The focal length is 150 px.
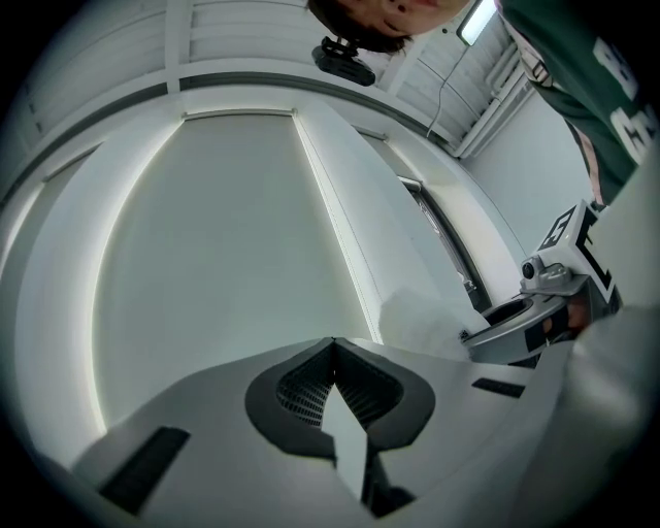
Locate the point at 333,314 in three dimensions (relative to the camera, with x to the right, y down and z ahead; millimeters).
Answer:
(4, 117, 353)

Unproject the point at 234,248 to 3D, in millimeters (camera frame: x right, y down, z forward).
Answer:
(-241, -40, 350)

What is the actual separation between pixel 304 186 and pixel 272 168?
15.4cm

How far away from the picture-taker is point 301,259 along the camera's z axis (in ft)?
1.282

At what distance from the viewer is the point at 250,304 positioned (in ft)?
1.014

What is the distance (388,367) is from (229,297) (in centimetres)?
34.4

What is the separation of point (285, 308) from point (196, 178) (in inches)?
21.54

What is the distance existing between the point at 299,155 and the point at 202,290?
25.35 inches

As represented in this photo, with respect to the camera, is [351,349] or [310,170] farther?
[310,170]

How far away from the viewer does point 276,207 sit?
0.440m

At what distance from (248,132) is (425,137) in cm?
185.4

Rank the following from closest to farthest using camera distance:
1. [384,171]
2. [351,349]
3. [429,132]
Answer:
1. [351,349]
2. [384,171]
3. [429,132]

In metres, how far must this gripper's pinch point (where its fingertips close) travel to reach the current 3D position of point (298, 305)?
0.248

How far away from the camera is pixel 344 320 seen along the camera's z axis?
1.162 feet

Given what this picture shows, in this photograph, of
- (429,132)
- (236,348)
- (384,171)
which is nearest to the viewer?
(236,348)

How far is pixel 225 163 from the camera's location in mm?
468

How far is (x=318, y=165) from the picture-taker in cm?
53.6

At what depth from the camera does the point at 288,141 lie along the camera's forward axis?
2.099 ft

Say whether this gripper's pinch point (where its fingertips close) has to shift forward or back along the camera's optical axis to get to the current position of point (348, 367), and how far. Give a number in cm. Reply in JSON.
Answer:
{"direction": "back", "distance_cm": 2.3}

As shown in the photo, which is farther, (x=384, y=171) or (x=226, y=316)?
(x=384, y=171)

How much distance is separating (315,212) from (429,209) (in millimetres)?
864

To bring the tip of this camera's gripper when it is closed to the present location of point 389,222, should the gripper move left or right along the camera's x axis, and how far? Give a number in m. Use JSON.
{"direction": "right", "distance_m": 0.108}

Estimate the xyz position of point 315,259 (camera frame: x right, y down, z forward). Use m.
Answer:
(-0.043, -0.012, 0.401)

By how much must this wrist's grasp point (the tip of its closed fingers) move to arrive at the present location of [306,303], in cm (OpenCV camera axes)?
(-6.5, 3.7, 23.7)

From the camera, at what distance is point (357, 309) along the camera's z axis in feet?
1.224

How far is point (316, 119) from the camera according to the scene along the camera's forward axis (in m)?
0.555

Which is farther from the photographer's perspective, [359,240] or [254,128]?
[254,128]
